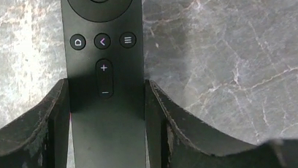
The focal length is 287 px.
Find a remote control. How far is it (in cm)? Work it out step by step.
Position in the image: (102, 22)
Endpoints: (66, 56), (143, 54)
Span in pixels = sqrt((143 - 66)**2 + (56 - 54)**2) = 77 px
Physical span ~ 3.7 cm
Depth = focal length * physical span / span in pixels = 287 * 3.7 / 77 = 13.8 cm
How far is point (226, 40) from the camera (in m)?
0.145
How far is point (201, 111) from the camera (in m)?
0.154
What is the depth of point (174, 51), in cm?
14.8
